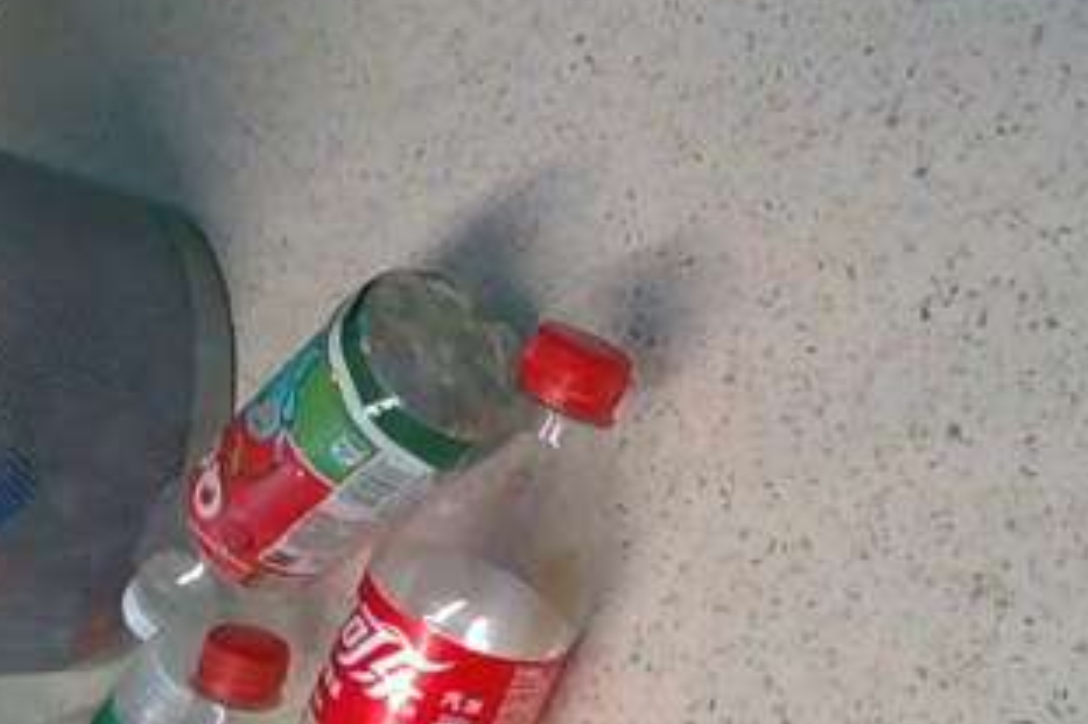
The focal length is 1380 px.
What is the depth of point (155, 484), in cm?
52.9
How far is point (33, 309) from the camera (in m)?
0.497
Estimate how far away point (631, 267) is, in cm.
41.6
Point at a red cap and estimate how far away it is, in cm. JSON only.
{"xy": [575, 368], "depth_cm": 36.7}
